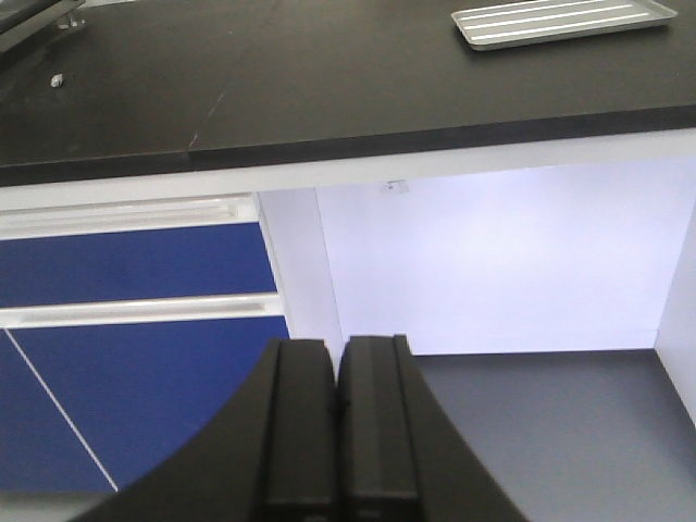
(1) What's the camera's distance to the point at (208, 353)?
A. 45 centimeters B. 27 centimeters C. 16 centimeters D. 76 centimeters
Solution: D
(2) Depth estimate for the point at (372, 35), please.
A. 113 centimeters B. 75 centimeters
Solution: B
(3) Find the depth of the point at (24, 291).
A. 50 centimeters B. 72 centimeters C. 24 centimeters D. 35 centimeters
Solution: B
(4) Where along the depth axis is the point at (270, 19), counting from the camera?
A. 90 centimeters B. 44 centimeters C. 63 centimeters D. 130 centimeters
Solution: A
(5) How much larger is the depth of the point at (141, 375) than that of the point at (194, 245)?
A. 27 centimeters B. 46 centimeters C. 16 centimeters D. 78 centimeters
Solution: C
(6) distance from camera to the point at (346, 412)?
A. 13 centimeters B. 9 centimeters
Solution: B
